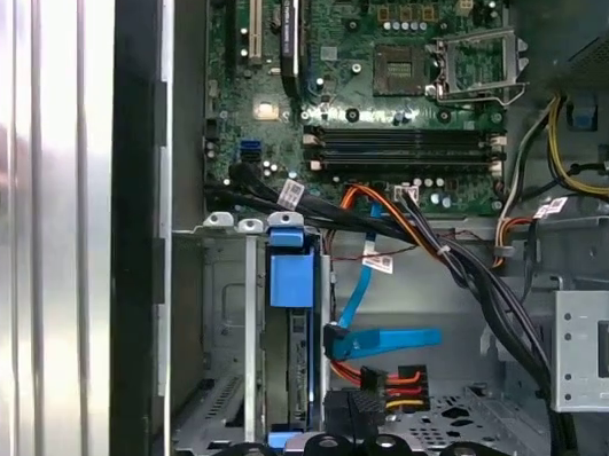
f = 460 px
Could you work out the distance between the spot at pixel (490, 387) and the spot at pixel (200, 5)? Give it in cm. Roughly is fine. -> About 39 centimetres.
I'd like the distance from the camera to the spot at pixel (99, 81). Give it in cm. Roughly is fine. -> Estimated at 40 centimetres.
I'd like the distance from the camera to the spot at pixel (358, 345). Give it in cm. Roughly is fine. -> 20 centimetres.
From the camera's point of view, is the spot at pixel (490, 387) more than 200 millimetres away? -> Yes.
